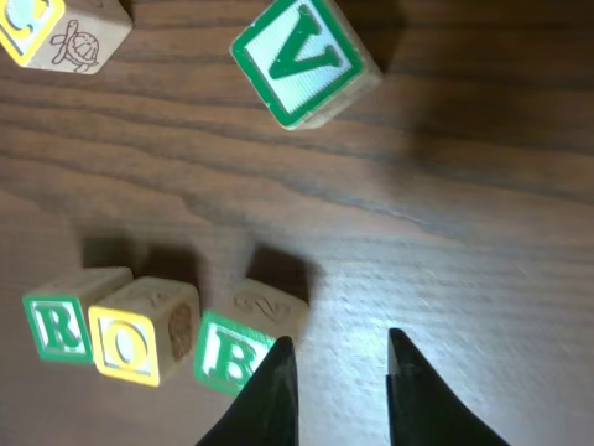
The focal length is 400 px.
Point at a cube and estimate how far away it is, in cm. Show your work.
Position in the image: (300, 53)
Edges: (258, 91), (351, 27)
Size in pixels = √((351 - 258)² + (91 - 27)²) = 113 px
Actual size ≈ 3.1 cm
Distance = focal length × actual size / size in pixels = 400 × 3.1 / 113 = 11.0 cm
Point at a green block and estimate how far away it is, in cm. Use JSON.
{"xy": [233, 346], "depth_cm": 13.9}
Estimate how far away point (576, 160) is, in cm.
12.4
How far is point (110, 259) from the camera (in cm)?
18.4
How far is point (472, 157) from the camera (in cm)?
13.2
